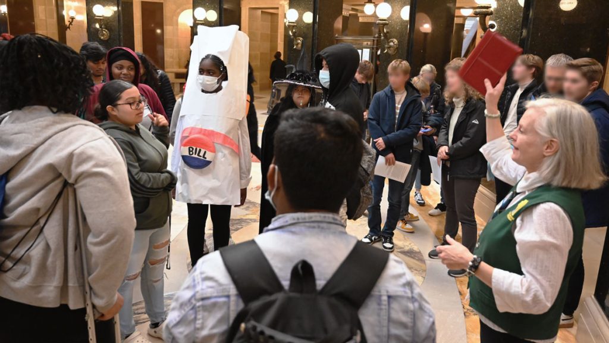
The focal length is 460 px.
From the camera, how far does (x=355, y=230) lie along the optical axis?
15.6 feet

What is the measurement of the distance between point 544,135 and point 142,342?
91.3 inches

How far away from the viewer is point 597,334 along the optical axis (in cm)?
264

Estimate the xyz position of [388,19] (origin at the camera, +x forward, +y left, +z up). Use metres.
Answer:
(9.09, -1.68, 3.03)

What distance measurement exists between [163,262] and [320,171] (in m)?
2.01

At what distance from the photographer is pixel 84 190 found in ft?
4.86

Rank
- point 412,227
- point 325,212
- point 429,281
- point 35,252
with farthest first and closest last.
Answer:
1. point 412,227
2. point 429,281
3. point 35,252
4. point 325,212

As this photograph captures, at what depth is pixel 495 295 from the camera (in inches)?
65.6

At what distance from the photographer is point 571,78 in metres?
3.30

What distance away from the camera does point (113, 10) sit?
1086 centimetres

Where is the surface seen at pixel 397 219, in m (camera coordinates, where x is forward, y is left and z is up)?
(4.35, -0.89, -0.46)

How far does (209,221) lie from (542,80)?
152 inches

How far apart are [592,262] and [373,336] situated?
422 cm

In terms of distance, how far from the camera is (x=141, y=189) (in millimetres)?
2330

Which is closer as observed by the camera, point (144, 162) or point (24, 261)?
point (24, 261)

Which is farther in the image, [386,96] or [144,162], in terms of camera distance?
[386,96]

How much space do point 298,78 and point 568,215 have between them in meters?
1.98

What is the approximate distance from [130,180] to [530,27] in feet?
17.8

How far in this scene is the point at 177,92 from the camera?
18.1 m

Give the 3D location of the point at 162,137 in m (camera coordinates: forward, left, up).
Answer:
(2.94, 0.92, 0.22)

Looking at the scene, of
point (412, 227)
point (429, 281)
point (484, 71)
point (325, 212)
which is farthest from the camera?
point (412, 227)

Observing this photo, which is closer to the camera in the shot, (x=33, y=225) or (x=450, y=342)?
(x=33, y=225)

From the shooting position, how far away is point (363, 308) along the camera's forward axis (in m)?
0.97
